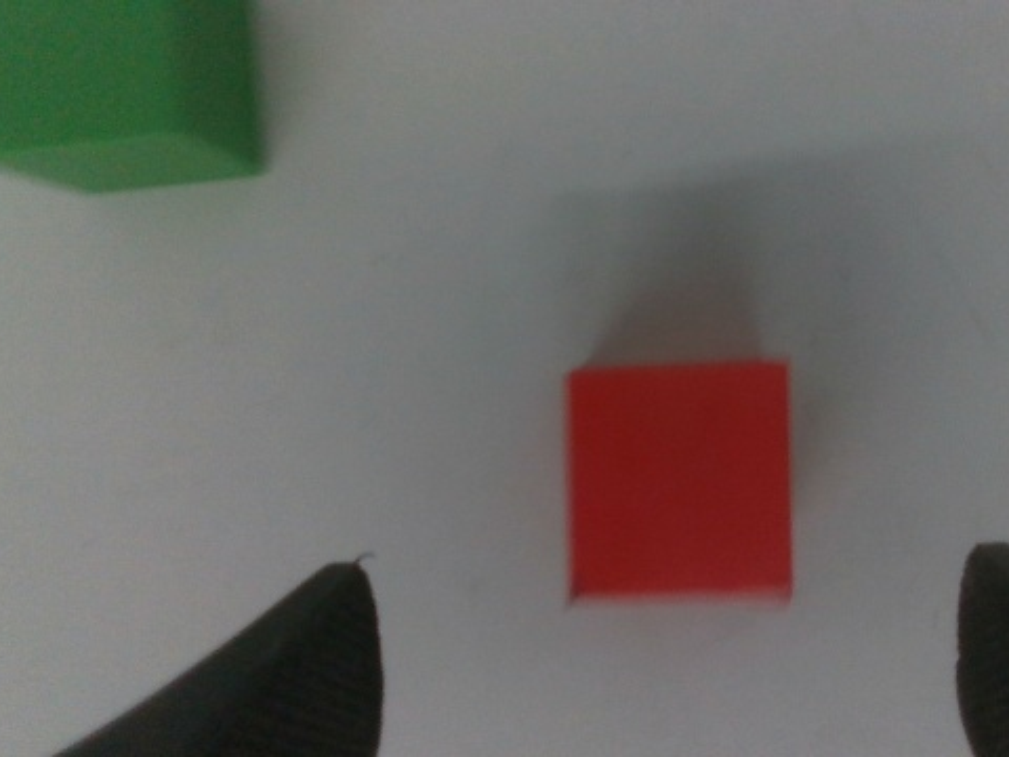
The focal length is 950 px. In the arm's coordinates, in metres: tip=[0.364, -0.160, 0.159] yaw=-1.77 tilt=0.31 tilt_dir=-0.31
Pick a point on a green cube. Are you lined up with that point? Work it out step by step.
Green cube: at (108, 80)
Going straight down, the gripper lands at: (646, 502)
Gap right in the image ~ -0.116 m
Gap up in the image ~ 0.095 m
Image right, in the arm's axes = (cos(yaw), sin(yaw)) = (cos(-1.77), sin(-1.77)) = (-0.198, -0.980)
Image up, in the arm's axes = (-sin(yaw), cos(yaw)) = (0.980, -0.198)
Move = gap right * image right + gap up * image up = -0.116 * (-0.198, -0.980) + 0.095 * (0.980, -0.198) = (0.116, 0.095) m
New position = tip + move = (0.364, -0.160) + (0.116, 0.095) = (0.480, -0.065) m
Distance to move = sqrt(0.116**2 + 0.095**2) = 0.150 m
Lined up (within 0.02 m)? 0.150 >= 0.02, so no
